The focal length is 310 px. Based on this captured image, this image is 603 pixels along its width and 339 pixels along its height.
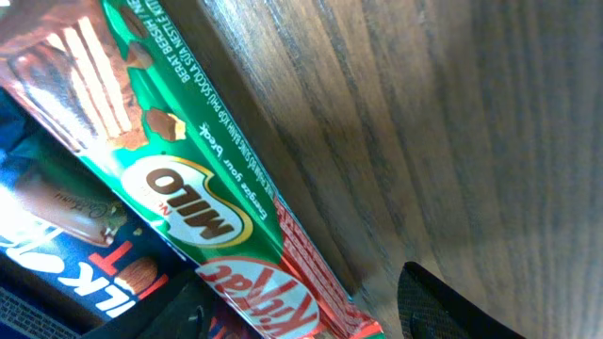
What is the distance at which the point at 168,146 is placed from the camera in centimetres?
5.7

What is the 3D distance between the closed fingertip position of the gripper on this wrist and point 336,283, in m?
0.013

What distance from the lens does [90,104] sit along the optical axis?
5.2cm

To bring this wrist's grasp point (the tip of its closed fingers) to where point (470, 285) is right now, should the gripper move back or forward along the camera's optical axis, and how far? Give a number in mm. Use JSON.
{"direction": "forward", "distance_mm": 20}

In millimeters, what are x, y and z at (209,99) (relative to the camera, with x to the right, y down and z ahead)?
(-19, -15, 63)

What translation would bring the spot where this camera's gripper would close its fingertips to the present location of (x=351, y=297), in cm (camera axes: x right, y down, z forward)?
(1.9, 1.4, 2.0)

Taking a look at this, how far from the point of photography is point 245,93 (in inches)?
2.81

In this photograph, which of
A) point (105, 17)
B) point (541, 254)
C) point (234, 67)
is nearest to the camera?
point (105, 17)

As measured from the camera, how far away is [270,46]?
6.6 centimetres

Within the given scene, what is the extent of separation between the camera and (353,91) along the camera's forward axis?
7.3 cm

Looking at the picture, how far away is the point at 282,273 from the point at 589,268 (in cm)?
11.8

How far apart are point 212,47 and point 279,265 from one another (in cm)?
5.3

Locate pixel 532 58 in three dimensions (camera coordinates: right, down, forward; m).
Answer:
(0.053, -0.026, 0.070)

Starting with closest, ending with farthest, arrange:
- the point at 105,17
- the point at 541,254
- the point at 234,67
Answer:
the point at 105,17 < the point at 234,67 < the point at 541,254

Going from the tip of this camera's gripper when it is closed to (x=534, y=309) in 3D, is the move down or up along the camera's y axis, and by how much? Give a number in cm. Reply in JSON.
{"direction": "down", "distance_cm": 2.4}

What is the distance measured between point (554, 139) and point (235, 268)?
91 millimetres

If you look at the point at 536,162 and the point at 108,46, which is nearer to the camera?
the point at 108,46

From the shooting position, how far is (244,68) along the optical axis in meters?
0.068

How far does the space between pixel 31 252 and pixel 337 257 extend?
81 millimetres

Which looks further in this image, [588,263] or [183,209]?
[588,263]

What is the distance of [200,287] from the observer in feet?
0.276

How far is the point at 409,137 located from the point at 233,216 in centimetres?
4.8

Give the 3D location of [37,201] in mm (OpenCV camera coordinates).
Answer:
(-57, 7, 64)

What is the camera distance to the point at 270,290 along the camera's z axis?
7.9 centimetres

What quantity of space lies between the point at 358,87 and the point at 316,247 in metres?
0.050

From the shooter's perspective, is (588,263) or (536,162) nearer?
(536,162)

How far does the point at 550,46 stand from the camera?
0.225ft
